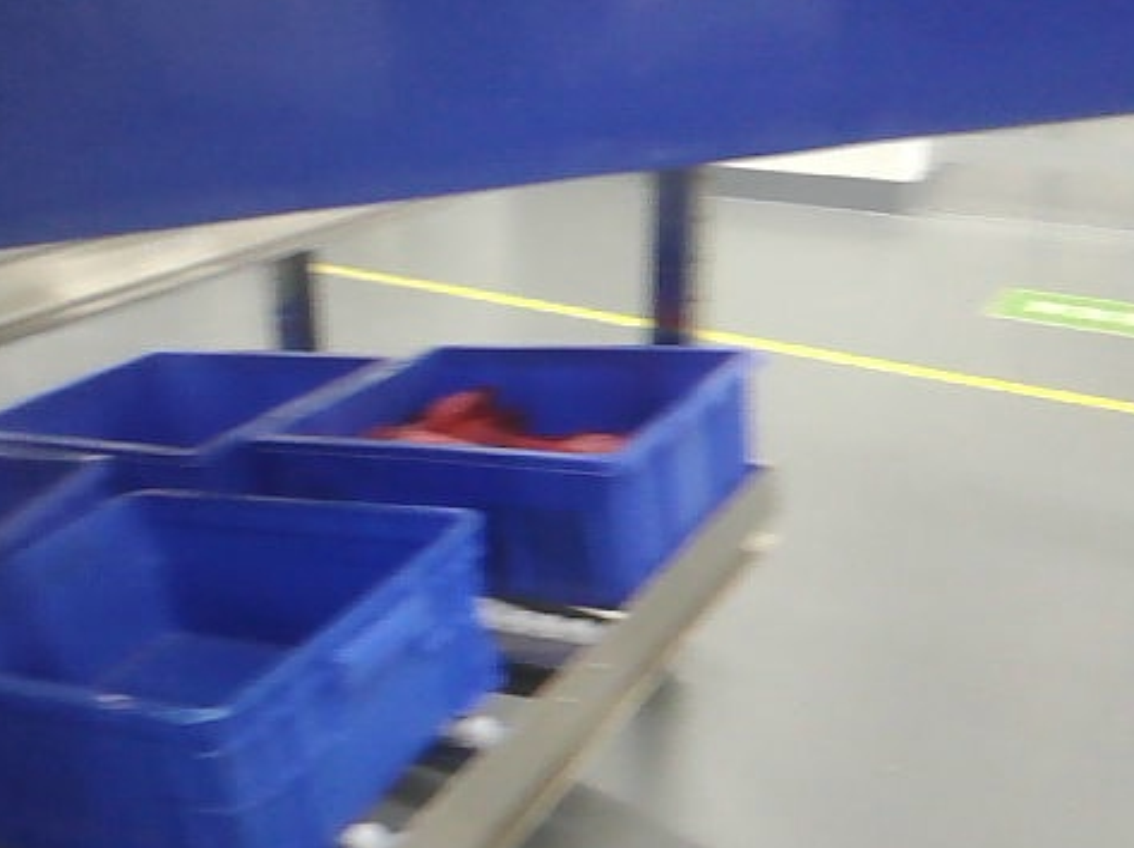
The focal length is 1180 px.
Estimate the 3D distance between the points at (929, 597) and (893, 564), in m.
0.083
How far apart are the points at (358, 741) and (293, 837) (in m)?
0.080
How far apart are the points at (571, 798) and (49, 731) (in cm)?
41.9
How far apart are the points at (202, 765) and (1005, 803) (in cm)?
97.6
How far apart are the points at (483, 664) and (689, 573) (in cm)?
26.1
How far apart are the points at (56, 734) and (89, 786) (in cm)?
4.7
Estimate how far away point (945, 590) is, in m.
1.847
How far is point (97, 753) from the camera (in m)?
0.878
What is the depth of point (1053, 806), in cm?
140.0
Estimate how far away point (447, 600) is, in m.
0.925
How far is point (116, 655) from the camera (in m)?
1.139
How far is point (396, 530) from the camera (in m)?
1.071
